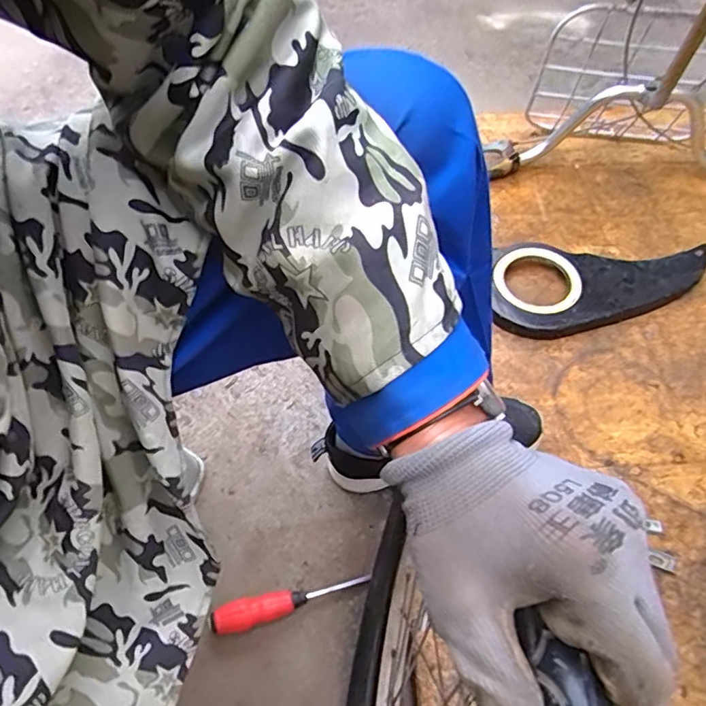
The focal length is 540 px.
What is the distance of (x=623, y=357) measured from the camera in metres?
0.787

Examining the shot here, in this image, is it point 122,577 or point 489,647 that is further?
point 122,577

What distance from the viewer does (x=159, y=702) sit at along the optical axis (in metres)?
0.371

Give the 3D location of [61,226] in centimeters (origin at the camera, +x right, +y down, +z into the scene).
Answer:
(-17.6, -7.6, 32.4)

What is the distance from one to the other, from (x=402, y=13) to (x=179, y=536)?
147.2 centimetres

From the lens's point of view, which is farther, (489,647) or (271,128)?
(271,128)

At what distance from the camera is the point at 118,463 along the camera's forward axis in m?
0.357

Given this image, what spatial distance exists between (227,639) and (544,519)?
0.536 m

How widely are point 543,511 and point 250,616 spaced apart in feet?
1.665

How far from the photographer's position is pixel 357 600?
2.101ft

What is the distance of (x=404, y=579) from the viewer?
55.3 centimetres

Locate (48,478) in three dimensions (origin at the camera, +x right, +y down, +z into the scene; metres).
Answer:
(-0.199, 0.082, 0.351)

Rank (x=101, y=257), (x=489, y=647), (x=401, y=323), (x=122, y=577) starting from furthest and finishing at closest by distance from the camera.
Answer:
(x=122, y=577) → (x=101, y=257) → (x=401, y=323) → (x=489, y=647)

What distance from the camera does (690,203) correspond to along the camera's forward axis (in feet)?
3.111

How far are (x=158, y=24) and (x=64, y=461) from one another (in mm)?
262

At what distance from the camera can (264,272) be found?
0.262m

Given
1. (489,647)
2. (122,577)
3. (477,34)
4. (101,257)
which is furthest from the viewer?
(477,34)

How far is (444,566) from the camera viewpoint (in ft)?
0.704

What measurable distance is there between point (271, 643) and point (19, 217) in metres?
0.523

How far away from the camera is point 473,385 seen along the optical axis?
0.834 ft

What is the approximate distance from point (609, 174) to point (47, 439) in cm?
100.5

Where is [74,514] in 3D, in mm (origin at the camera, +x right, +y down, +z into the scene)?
(-168, 97, 324)

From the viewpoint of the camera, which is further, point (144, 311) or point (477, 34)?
point (477, 34)
